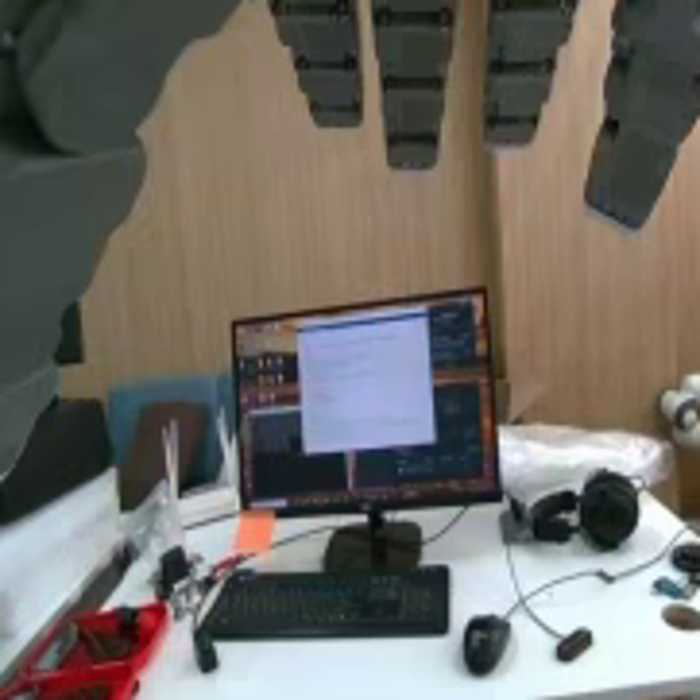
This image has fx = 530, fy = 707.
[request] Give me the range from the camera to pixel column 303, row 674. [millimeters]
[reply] 807
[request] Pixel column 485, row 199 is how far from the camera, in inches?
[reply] 100.6
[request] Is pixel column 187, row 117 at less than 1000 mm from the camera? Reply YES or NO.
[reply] NO
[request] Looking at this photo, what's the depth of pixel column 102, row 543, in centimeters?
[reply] 127.3
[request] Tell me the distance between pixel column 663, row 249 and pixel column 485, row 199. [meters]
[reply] 0.844
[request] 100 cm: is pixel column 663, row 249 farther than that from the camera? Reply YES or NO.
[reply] YES
